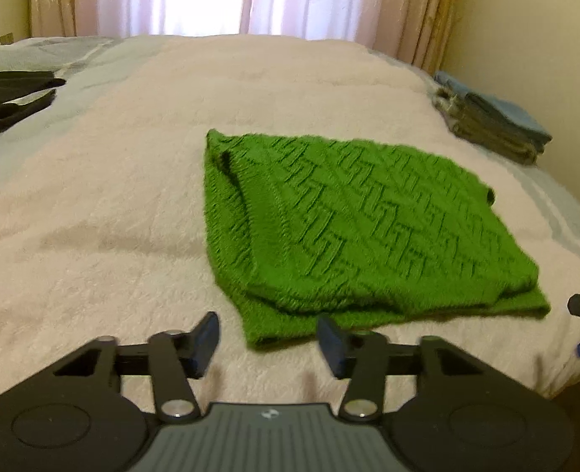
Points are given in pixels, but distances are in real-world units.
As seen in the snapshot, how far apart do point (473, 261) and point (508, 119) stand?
1.899 ft

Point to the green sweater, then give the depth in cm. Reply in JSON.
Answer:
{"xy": [363, 232], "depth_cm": 28.4}

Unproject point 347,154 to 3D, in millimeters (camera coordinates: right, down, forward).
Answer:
(69, -97, 363)

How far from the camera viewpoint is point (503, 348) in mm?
227

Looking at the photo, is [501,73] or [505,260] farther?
[501,73]

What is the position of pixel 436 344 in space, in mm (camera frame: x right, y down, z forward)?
(48, 34, 90)

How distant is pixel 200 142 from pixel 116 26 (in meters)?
1.458

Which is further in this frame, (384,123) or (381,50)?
(381,50)

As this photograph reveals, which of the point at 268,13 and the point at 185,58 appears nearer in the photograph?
the point at 185,58

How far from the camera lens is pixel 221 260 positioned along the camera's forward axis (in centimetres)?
24.8

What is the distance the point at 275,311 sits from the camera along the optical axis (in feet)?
0.720

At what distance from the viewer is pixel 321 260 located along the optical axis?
0.257 metres

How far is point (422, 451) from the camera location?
4.6 centimetres

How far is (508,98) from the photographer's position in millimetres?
1343

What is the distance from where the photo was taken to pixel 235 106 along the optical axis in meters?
0.548

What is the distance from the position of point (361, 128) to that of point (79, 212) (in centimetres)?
48.4

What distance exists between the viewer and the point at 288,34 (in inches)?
60.62

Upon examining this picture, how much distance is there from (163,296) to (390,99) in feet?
2.416
